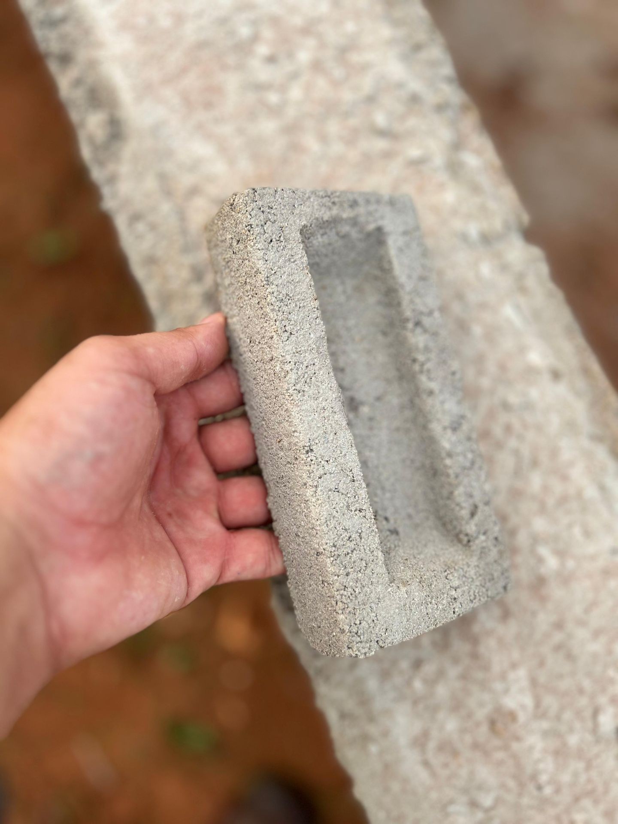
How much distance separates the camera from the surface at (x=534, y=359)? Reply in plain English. Roughly 0.43m.
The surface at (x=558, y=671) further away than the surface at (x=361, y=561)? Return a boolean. true
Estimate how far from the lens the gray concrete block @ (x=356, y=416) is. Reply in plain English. About 0.41m.
